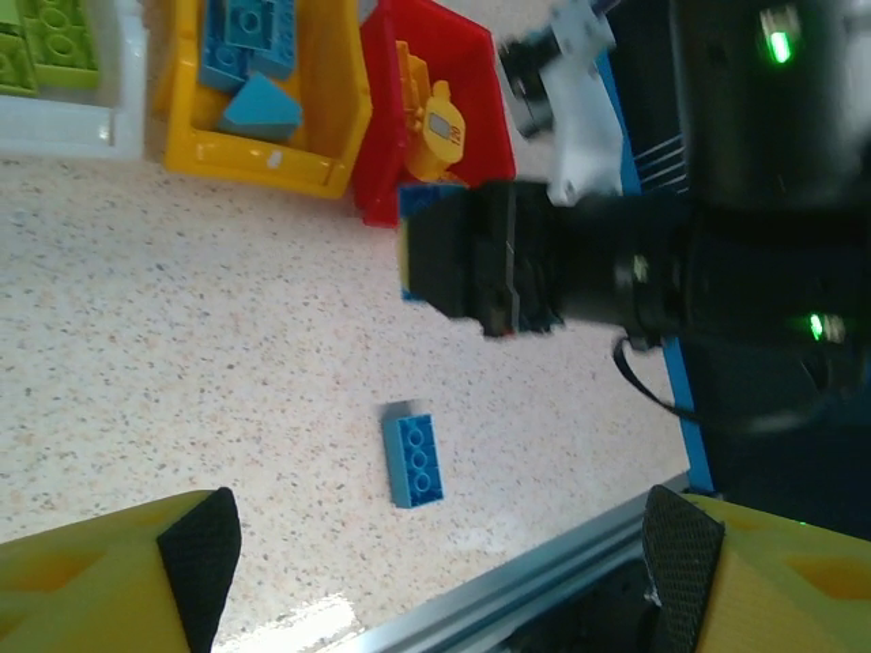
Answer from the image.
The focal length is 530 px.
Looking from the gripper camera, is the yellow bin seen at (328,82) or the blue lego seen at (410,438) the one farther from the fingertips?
yellow bin
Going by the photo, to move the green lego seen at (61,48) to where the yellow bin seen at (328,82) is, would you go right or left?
right
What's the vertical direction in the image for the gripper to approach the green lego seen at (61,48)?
up
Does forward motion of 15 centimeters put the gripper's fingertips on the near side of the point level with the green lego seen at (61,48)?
Yes.
